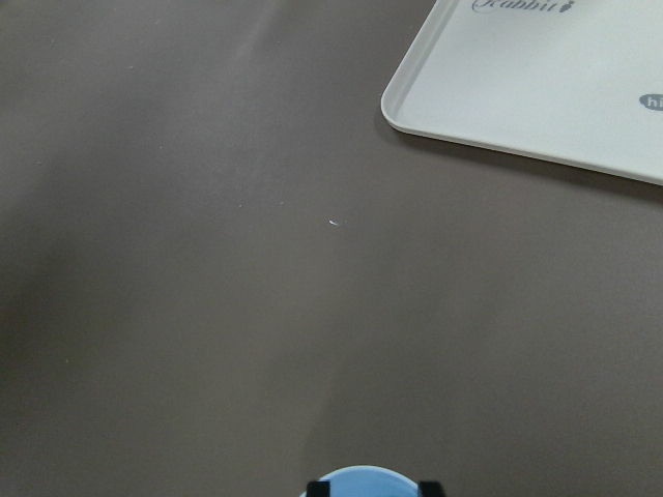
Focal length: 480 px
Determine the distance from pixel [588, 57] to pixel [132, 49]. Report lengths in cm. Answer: Approximately 49.4 cm
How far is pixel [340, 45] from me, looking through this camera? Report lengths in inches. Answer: Approximately 18.8 in
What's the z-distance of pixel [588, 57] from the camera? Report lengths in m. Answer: Approximately 0.387 m
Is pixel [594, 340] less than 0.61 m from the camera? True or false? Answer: True
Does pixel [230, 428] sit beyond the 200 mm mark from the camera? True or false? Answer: True
